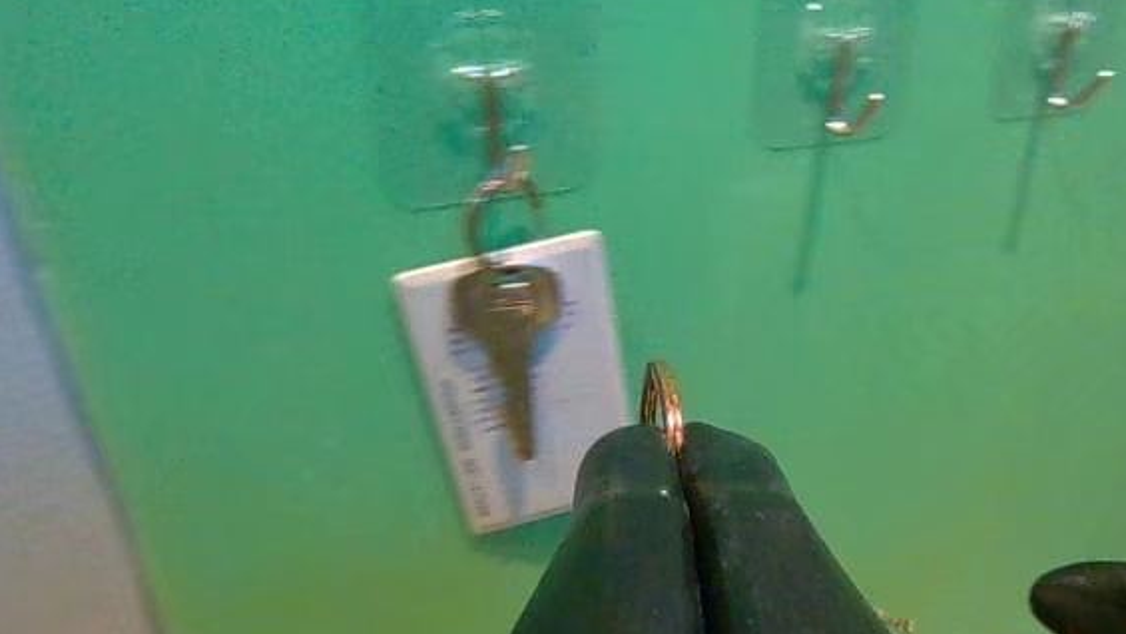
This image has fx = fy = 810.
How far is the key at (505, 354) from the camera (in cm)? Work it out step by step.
Actual span ≈ 4.2 cm
Opposite edges: (505, 268), (505, 423)
Span in pixels = 423 − 268 = 155 px
Distance from the camera = focal length × actual span ÷ span in pixels = 810 × 4.2 ÷ 155 = 21.9 cm
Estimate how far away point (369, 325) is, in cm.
19.6
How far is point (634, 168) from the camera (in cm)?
20.8
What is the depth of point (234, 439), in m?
0.195
